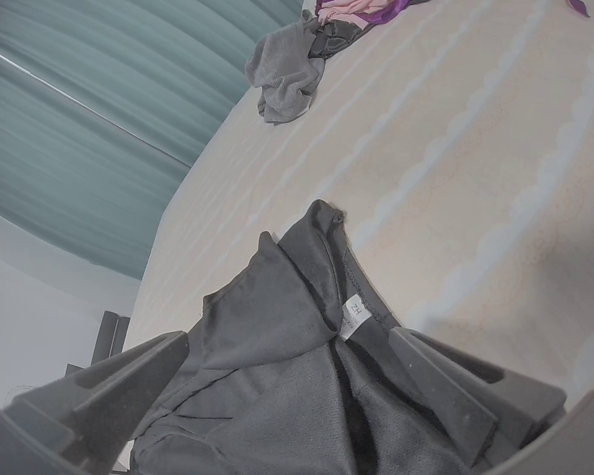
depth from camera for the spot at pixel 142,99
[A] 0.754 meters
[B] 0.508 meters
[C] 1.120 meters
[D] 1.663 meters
[C] 1.120 meters
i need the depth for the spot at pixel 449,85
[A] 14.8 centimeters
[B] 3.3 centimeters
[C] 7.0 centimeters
[A] 14.8 centimeters
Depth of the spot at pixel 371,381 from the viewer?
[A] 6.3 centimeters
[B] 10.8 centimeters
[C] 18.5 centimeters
[B] 10.8 centimeters
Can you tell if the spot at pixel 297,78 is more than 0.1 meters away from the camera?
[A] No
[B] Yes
[B] Yes
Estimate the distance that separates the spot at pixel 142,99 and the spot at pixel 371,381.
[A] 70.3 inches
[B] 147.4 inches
[A] 70.3 inches
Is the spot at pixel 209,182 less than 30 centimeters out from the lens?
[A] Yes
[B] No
[B] No
